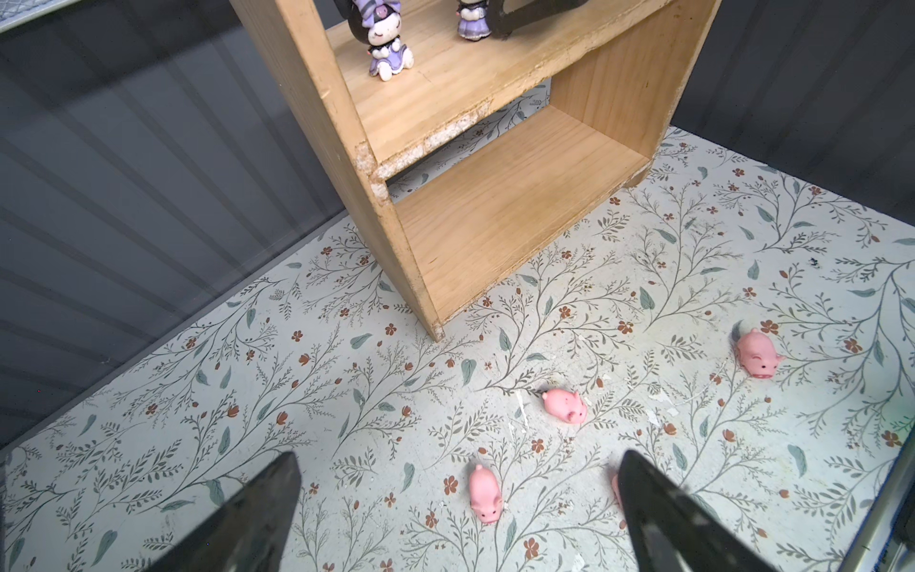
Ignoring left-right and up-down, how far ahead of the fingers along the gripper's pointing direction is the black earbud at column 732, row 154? There isn't a black earbud in this view.
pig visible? Yes
